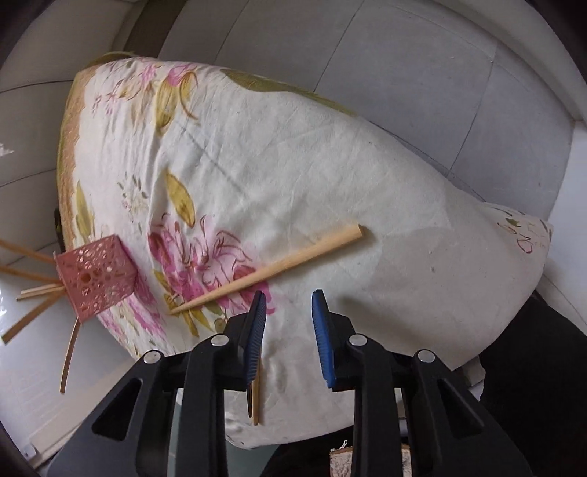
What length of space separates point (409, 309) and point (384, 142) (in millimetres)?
92

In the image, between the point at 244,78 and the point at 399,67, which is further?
the point at 399,67

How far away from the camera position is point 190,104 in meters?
0.13

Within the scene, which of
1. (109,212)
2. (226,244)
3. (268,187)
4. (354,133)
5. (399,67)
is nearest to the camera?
(354,133)

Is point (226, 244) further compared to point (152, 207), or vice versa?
point (152, 207)

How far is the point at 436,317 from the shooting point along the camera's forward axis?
107 millimetres

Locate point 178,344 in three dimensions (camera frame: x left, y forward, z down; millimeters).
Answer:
(149, 254, 136)

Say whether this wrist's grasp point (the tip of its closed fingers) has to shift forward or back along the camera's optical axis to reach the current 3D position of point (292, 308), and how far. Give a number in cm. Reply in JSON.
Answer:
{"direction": "forward", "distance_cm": 2.0}

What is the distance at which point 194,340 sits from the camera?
0.743ft

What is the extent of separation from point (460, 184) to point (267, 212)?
39.1 cm

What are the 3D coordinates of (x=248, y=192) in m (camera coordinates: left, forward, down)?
(0.025, 0.133, -0.030)

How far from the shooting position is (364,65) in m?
0.32

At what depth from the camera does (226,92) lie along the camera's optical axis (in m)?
0.12

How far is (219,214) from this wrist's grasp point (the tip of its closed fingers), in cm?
7.6

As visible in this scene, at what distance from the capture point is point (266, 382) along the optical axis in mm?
196

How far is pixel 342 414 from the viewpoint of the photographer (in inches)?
6.71

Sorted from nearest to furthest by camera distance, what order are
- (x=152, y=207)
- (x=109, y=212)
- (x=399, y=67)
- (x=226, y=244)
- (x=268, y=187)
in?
(x=268, y=187)
(x=226, y=244)
(x=152, y=207)
(x=109, y=212)
(x=399, y=67)

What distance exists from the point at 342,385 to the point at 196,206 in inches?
5.78

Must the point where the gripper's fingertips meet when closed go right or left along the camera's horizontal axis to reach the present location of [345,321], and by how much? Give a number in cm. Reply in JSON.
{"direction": "right", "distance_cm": 2.4}

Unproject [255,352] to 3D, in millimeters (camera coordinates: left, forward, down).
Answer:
(14, 82, 44)

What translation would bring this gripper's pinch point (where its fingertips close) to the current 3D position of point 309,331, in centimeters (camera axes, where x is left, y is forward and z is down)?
(-1.3, 2.1, 2.6)

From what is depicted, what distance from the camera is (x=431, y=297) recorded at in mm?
106

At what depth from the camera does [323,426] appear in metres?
0.19

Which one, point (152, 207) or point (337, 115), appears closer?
point (337, 115)

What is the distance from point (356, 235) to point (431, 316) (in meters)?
0.07

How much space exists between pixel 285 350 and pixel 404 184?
0.15 meters

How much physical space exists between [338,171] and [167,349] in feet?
1.11
